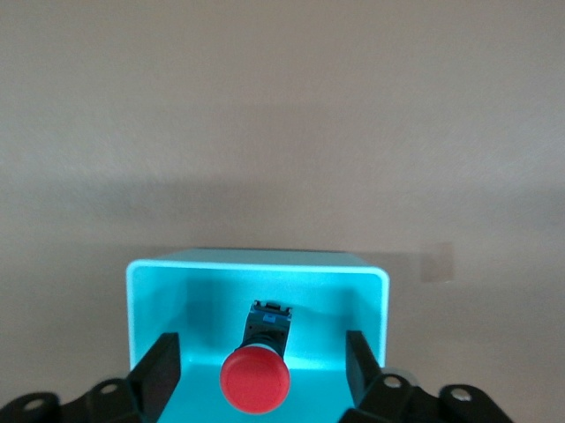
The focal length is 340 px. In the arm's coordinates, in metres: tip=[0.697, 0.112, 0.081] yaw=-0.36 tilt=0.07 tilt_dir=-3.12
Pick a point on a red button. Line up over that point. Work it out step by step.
Red button: at (256, 377)
Going straight down, the gripper lands at: (280, 282)
Gap right in the picture ~ -0.007 m
Gap up in the picture ~ -0.028 m
Picture right, in the arm's axes = (cos(yaw), sin(yaw)) = (cos(-0.36), sin(-0.36)) = (0.936, -0.352)
Picture up, in the arm's axes = (-sin(yaw), cos(yaw)) = (0.352, 0.936)
Move = gap right * picture right + gap up * picture up = -0.007 * (0.936, -0.352) + (-0.028) * (0.352, 0.936) = (-0.016, -0.024) m
Target = tip + move = (0.697, 0.112) + (-0.016, -0.024) = (0.681, 0.088) m
Distance to move = sqrt((-0.016)**2 + (-0.024)**2) = 0.029 m
Lined up to begin with (within 0.02 m)? 0.029 >= 0.02, so no
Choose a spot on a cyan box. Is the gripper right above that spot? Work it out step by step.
Cyan box: at (256, 267)
Going straight down, the gripper lands at: (280, 282)
Gap right in the picture ~ -0.010 m
Gap up in the picture ~ 0.026 m
Picture right, in the arm's axes = (cos(yaw), sin(yaw)) = (cos(-0.36), sin(-0.36)) = (0.936, -0.352)
Picture up, in the arm's axes = (-sin(yaw), cos(yaw)) = (0.352, 0.936)
Move = gap right * picture right + gap up * picture up = -0.010 * (0.936, -0.352) + 0.026 * (0.352, 0.936) = (0.000, 0.028) m
Target = tip + move = (0.697, 0.112) + (0.000, 0.028) = (0.697, 0.140) m
Distance to move = sqrt(0.000**2 + 0.028**2) = 0.028 m
Lined up (within 0.02 m)? 0.028 >= 0.02, so no
